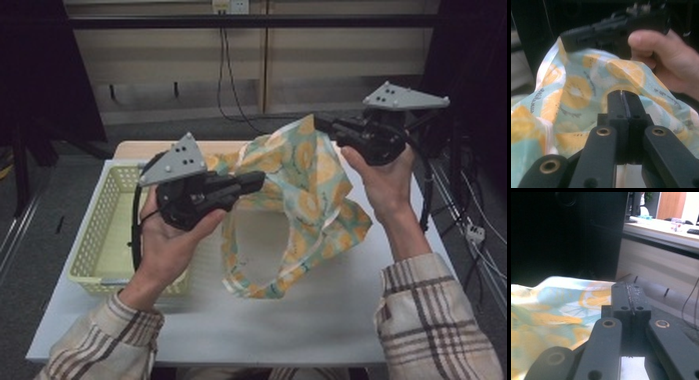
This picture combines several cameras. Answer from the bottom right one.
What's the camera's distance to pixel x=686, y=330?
~1.45 m
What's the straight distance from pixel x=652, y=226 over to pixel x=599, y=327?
~1.63 m
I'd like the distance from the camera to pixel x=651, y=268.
~1.61 m
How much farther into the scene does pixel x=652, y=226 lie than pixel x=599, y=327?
~1.47 m
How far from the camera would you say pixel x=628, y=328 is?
~0.08 m
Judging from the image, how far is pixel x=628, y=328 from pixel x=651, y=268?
~1.60 m
